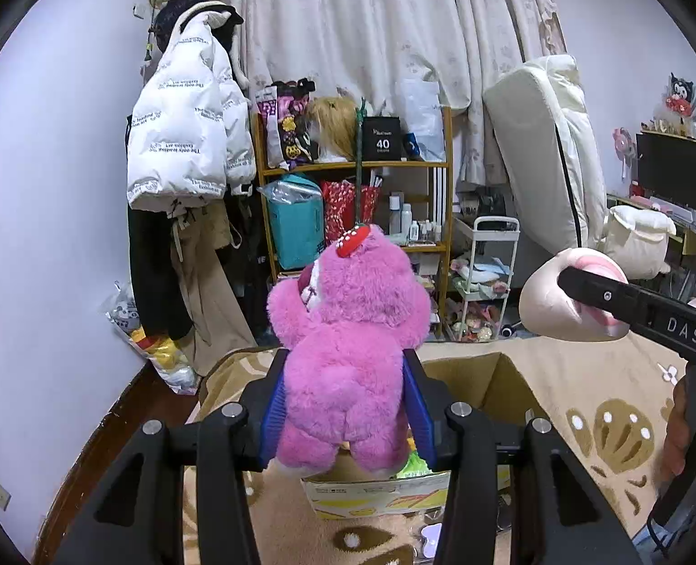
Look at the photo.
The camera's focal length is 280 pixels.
What's the camera's distance to the point at 395,505? Answer in a sentence. -> It's roughly 20.6 centimetres from the lens.
Estimate the depth separation of the point at 224,324 relative to the point at 422,416. Tell me briefly. -> Something like 92.6 centimetres.
I need to know: is the point at 479,168 over 60 centimetres from the camera? Return a boolean. -> True
